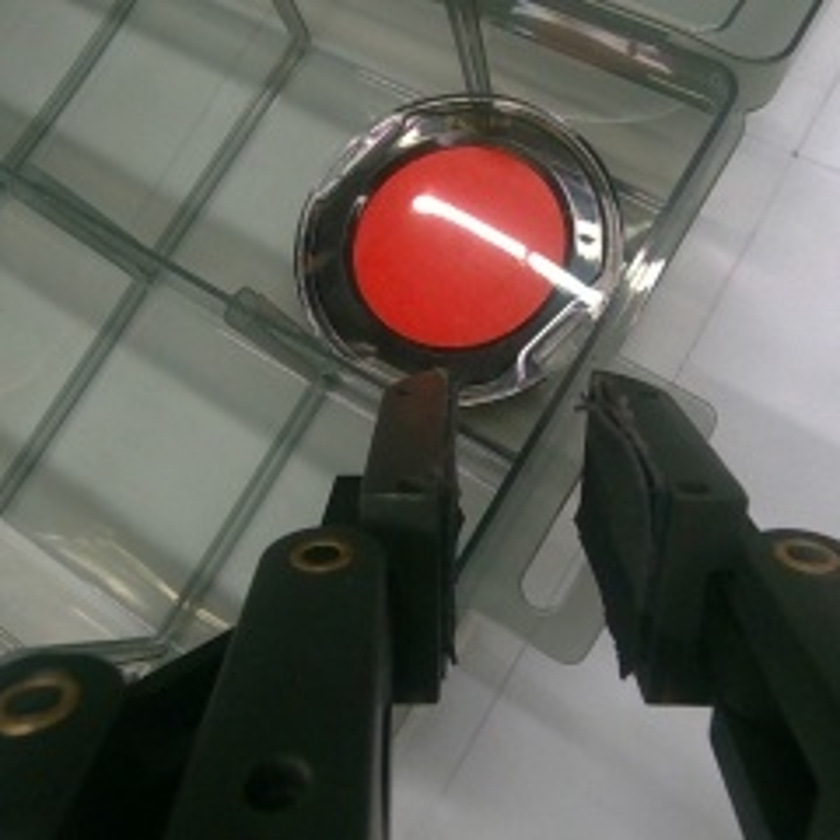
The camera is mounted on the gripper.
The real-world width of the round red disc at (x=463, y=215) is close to 3.7 cm.
